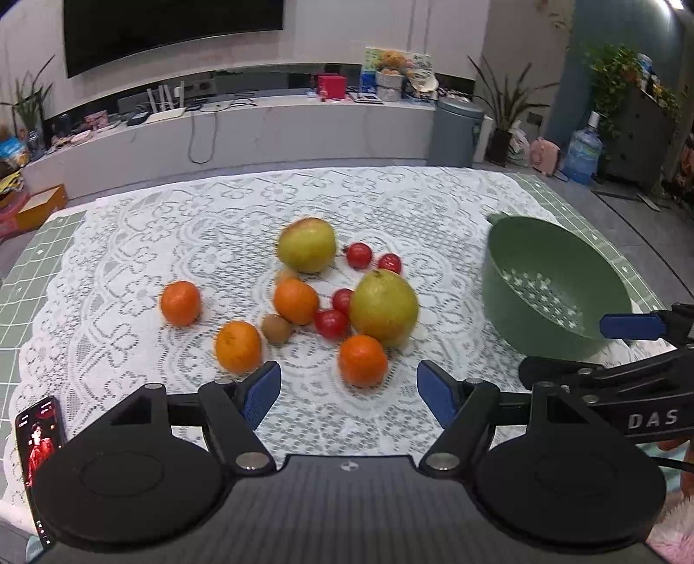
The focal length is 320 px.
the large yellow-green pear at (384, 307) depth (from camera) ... 27 cm.
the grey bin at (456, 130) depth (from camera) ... 139 cm.
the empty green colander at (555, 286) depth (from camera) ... 38 cm.
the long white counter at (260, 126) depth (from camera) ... 139 cm.
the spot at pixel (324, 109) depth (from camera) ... 141 cm.
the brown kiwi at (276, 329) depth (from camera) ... 29 cm.
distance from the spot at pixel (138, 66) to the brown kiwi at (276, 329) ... 183 cm.
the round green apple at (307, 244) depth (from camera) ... 34 cm.
